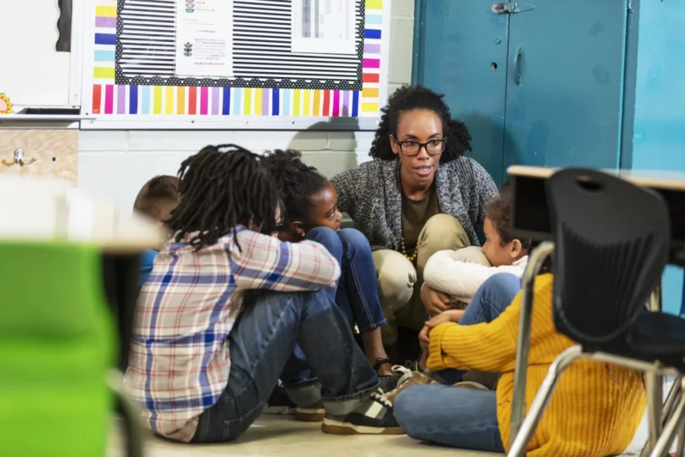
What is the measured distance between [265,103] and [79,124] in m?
0.90

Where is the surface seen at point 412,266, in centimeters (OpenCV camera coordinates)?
(23, 13, 604)

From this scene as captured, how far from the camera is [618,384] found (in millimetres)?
4137

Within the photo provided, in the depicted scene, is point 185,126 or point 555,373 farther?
point 185,126

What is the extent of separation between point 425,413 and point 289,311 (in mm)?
441

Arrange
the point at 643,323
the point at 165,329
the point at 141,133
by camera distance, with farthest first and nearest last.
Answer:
the point at 141,133
the point at 165,329
the point at 643,323

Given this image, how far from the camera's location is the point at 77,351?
178cm

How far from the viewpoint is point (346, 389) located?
16.0 ft

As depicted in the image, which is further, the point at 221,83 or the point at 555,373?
the point at 221,83

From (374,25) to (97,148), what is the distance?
1.47 metres

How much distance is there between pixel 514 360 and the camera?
437 cm

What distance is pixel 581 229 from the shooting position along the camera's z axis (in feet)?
11.6

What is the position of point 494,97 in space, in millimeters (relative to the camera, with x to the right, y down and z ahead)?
(580, -500, 6900)

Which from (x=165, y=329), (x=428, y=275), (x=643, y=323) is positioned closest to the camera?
(x=643, y=323)

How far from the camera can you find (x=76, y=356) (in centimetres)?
178

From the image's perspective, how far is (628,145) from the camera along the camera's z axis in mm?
5846

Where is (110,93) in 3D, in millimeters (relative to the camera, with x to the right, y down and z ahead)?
(-831, -483, 6457)

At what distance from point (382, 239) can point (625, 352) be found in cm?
295

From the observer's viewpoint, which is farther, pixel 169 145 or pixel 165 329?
pixel 169 145

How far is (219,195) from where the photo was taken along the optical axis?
461 centimetres

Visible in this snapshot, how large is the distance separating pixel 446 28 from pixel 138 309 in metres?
3.16

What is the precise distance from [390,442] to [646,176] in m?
1.22

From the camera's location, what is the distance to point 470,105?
23.4 ft
